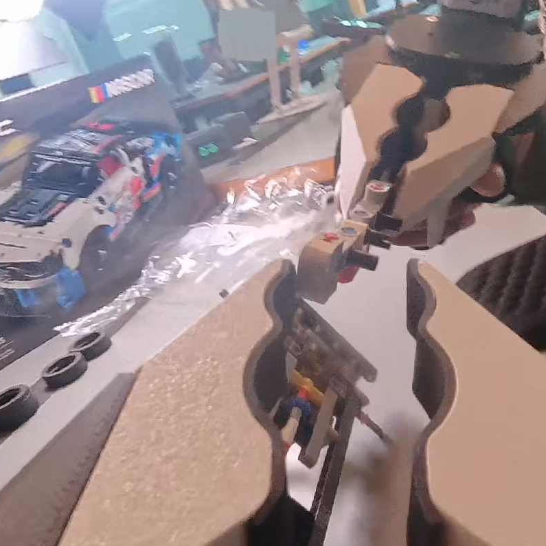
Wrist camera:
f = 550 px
Q1. Who's farther from the camera here, the black frame assembly at column 325, row 479 or the beam at column 321, row 264?
A1. The black frame assembly

Q2. In this picture, how far from the camera is point column 3, row 375?
A2. 67.4 centimetres

Q3. More than 34 centimetres between the camera and point column 130, row 211? Yes or no?
A3. Yes

Q4. how much further back is point column 76, row 53 compared to point column 228, row 382
A4. 73.3 centimetres

